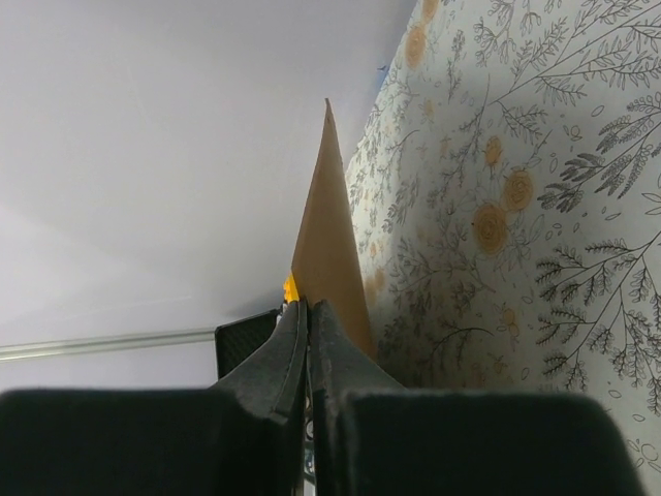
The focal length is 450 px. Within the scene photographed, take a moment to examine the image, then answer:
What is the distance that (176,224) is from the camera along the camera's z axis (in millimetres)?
691

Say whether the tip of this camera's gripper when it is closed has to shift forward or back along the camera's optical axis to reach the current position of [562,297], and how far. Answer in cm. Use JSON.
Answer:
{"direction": "forward", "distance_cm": 11.9}

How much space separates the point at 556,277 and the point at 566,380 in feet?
0.203

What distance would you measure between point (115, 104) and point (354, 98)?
0.265 meters

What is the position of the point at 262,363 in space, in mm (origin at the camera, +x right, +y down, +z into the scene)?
(-14, 23, 89)

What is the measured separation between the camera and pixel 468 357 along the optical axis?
36.7 centimetres

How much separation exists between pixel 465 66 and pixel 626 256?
0.196 meters

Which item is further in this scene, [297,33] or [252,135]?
[252,135]

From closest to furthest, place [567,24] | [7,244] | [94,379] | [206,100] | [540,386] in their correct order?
1. [567,24]
2. [540,386]
3. [206,100]
4. [7,244]
5. [94,379]

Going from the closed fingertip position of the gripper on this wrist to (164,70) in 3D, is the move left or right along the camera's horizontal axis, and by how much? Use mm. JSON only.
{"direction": "left", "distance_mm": 160}

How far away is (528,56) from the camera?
0.286 m

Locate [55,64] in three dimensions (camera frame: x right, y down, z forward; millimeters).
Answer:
(-261, -174, 412)

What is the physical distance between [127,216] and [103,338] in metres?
0.552

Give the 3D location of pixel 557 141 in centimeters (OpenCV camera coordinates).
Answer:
(13.3, -6.3, 26.7)

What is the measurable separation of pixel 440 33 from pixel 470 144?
4.20 inches

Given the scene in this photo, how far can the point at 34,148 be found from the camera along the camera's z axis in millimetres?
498

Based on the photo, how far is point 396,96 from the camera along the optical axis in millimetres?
474

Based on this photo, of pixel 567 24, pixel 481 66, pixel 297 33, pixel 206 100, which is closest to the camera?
pixel 567 24

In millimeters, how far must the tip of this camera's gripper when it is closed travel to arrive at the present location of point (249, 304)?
919

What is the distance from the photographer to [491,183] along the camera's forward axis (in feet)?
1.078

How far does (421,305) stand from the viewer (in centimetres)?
44.3

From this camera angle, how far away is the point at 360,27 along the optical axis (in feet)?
1.449

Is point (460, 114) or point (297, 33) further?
point (297, 33)

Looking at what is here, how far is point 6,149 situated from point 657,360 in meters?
0.616

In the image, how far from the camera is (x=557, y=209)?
0.885 ft

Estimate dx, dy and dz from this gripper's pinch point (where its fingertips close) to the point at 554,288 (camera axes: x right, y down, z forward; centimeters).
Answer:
(14.2, 0.5, 12.6)

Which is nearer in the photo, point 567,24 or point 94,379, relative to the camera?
point 567,24
